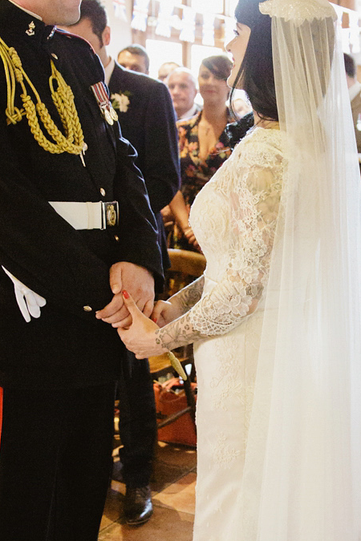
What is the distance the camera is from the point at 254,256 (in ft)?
6.22

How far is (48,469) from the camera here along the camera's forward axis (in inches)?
85.2

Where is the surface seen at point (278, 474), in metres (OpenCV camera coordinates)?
(0.21, 0.44, 1.85)

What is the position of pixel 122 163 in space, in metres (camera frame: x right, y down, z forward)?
(-0.15, -0.28, 2.38)

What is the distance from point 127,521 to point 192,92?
3424 millimetres

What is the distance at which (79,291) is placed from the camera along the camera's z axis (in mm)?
2056

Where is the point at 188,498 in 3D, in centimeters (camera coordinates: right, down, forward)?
(3, 100, 374)

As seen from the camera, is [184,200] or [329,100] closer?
[329,100]

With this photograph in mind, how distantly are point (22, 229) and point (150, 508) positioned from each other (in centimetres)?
194

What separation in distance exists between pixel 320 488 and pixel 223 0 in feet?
33.8

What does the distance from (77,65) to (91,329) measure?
67 centimetres

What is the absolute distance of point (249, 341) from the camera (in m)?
1.97

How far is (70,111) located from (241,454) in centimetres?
92

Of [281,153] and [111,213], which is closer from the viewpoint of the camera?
[281,153]

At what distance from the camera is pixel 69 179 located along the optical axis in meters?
2.15

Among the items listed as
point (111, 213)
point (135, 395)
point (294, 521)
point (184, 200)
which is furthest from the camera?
point (184, 200)

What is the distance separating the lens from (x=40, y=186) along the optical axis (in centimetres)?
212

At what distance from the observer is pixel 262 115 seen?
6.53 feet

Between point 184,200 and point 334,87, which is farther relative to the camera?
point 184,200

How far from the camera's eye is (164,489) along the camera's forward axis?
386cm

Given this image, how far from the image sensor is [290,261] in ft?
6.14

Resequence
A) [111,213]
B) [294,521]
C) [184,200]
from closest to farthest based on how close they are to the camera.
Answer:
[294,521] < [111,213] < [184,200]

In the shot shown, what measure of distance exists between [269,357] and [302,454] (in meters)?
0.23
